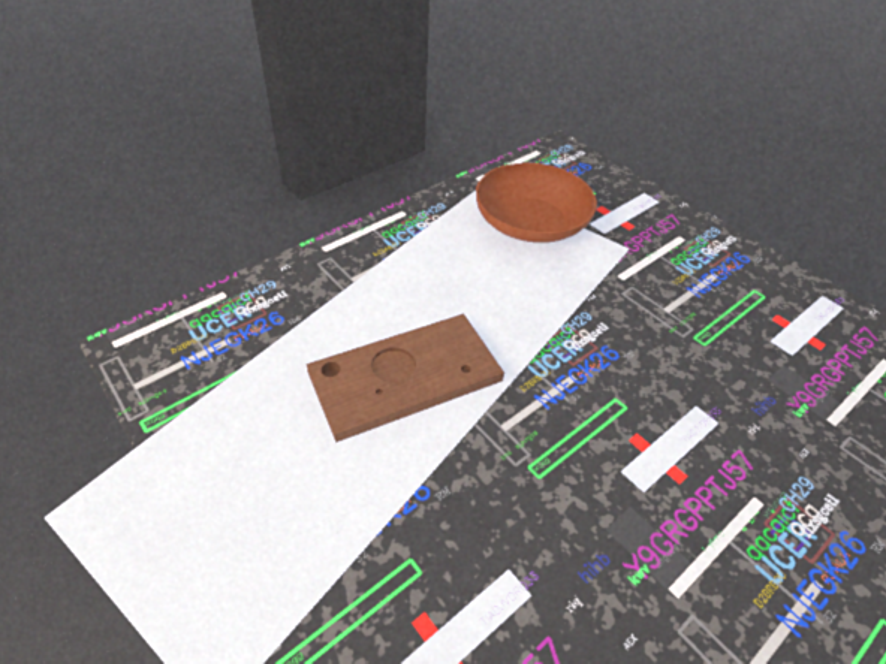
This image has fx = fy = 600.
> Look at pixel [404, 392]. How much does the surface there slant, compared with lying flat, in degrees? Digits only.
0
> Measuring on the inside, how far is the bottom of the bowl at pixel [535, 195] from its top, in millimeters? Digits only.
34
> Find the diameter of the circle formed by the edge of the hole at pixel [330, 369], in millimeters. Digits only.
19
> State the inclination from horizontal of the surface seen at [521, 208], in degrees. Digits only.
0
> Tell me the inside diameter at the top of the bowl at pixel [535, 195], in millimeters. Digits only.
141
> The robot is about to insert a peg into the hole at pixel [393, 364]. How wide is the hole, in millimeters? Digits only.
43
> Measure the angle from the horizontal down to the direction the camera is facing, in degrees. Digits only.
48
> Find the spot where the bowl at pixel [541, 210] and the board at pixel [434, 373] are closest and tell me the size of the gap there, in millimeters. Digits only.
129
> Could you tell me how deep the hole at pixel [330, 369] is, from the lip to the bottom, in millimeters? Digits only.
12
